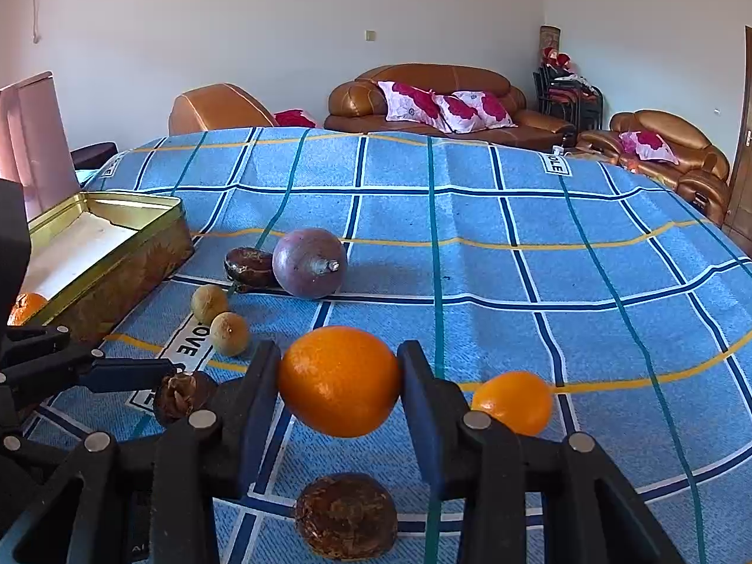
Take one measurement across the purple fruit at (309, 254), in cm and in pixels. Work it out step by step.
Actual size: about 4.7 cm
Endpoints: (309, 228), (309, 298)
Size in pixels = 298 - 228 = 70 px
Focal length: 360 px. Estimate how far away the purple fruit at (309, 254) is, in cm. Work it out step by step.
Depth = focal length * actual size / size in pixels = 360 * 4.7 / 70 = 24.2 cm
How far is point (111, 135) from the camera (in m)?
2.038
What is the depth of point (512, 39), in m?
3.075
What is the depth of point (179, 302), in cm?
25.8
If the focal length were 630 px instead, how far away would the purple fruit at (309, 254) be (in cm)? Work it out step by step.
Depth = focal length * actual size / size in pixels = 630 * 4.7 / 70 = 42.3 cm
